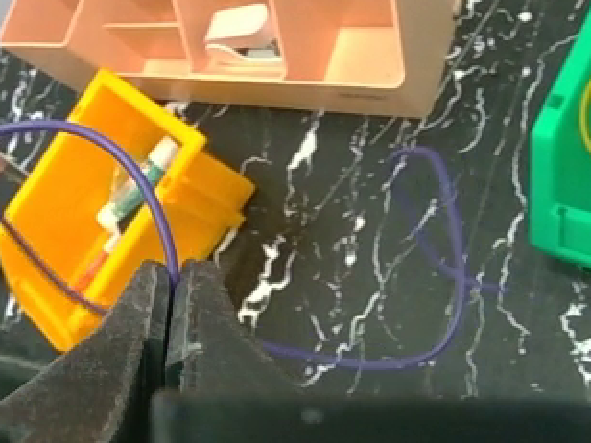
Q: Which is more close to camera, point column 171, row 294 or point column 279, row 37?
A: point column 171, row 294
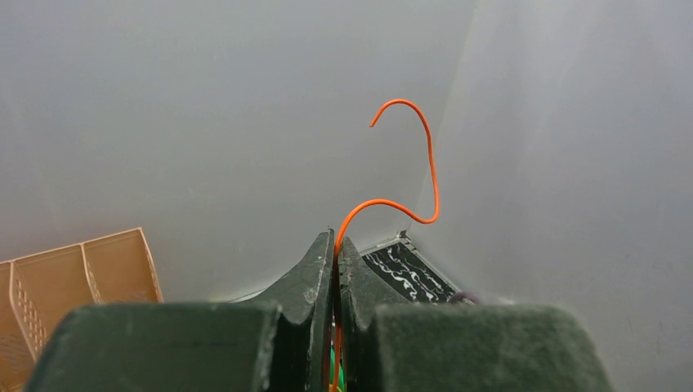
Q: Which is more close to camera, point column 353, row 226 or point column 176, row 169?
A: point column 176, row 169
